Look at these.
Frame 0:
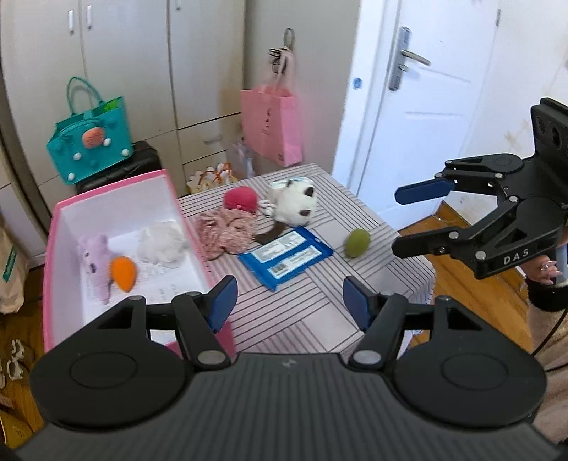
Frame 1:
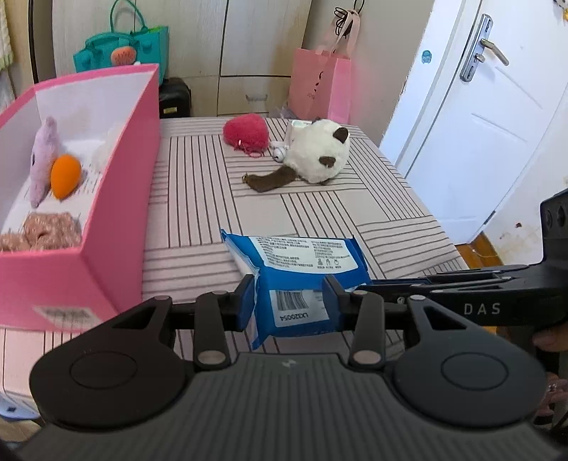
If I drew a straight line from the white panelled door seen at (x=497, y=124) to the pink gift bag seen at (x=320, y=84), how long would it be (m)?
~0.656m
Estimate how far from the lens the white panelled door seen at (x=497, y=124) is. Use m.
It's 0.670m away.
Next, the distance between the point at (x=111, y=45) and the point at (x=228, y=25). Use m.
Around 0.460m.
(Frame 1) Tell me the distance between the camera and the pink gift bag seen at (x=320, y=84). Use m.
I'd say 0.791m.
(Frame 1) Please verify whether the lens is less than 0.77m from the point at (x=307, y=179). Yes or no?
yes
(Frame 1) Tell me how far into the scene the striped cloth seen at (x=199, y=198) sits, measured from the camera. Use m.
About 0.274m.
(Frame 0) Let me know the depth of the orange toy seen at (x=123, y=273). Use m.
Close to 0.327m.
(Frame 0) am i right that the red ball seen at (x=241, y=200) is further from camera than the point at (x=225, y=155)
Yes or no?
no
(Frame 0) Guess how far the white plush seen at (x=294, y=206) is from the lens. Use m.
Depth: 0.444m.
